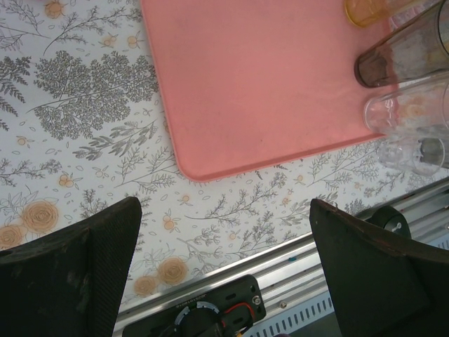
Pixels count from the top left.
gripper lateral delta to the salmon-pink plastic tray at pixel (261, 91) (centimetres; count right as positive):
5.2
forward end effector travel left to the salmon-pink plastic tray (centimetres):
25.9
